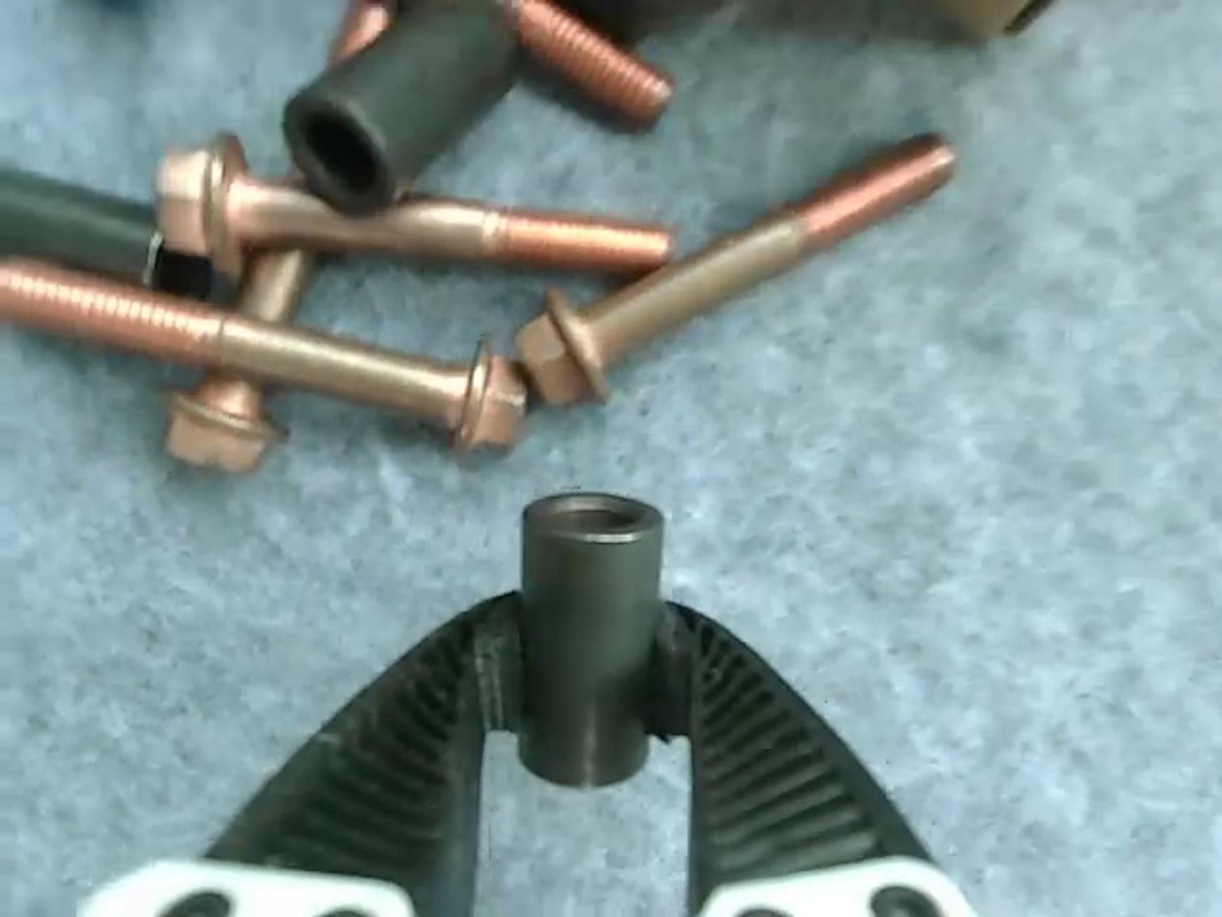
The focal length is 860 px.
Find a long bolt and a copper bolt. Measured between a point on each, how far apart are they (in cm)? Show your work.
Long bolt: pixel (218, 211), depth ~ 12.2 cm
Copper bolt: pixel (566, 348), depth ~ 13.3 cm
Offset in the image plane ~ 5.1 cm
Depth offset = 13.3 - 12.2 = 1.1 cm
Total distance = sqrt(offset in the image plane**2 + depth offset**2) = sqrt(5.1**2 + 1.1**2) = 5.2 cm
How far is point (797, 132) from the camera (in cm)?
14.4
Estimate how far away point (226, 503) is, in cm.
14.9
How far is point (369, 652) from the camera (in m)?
0.152
